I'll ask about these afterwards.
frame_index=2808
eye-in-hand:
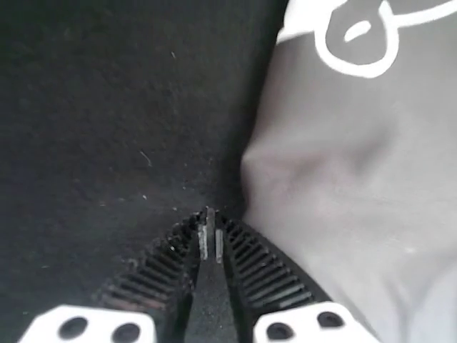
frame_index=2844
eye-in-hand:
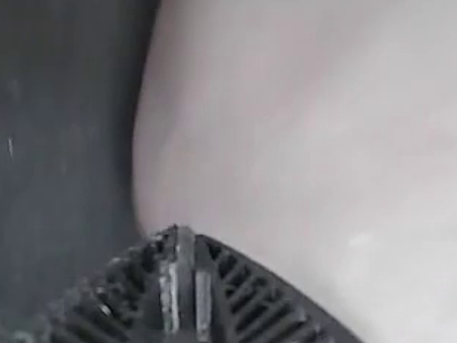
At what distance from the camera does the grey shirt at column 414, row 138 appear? 7.3 in
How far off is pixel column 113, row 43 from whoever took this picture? 6.9 in
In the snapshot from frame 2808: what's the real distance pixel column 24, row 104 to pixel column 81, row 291 3.5 in
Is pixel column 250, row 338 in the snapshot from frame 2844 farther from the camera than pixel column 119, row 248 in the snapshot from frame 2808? No
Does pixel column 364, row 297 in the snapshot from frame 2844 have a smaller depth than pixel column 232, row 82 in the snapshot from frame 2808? No
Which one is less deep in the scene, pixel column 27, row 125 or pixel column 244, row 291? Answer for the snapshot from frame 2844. Pixel column 244, row 291
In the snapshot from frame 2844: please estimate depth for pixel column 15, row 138 7.0 in
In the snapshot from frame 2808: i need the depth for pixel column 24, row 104 5.4 in
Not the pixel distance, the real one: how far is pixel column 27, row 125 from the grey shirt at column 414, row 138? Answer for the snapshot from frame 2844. 4.1 in
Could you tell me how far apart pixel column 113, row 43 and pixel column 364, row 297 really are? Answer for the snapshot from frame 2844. 3.8 in
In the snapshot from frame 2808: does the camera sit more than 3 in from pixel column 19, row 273 Yes
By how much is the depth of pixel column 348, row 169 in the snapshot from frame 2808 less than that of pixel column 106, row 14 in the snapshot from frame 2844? 0.9 in
